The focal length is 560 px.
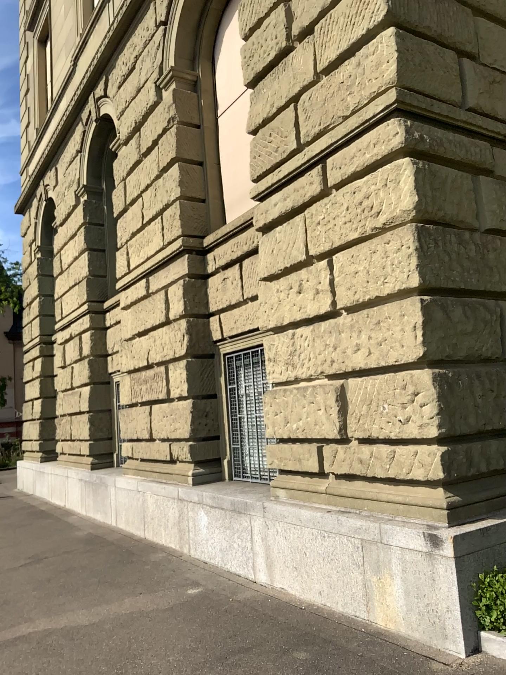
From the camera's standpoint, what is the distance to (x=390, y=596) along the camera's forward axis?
371 centimetres

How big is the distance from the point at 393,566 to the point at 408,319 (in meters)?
1.65

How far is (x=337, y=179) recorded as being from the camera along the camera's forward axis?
4.55 m

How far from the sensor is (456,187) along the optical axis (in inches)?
171

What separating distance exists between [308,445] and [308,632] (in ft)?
4.70

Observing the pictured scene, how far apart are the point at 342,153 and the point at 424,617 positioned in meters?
3.38

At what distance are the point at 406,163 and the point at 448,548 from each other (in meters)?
2.60

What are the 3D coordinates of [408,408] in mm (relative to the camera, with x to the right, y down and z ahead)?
(1061, 532, 3822)

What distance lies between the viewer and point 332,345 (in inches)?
176

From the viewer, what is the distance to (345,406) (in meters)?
4.31

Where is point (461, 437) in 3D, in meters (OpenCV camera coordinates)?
(1.45, 0.74, 3.91)

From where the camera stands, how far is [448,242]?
4188 millimetres

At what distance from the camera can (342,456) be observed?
4.35m

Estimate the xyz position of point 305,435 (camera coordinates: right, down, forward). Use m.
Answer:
(0.45, 0.87, 4.71)

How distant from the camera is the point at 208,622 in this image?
4.05 meters

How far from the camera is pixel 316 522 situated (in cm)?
432
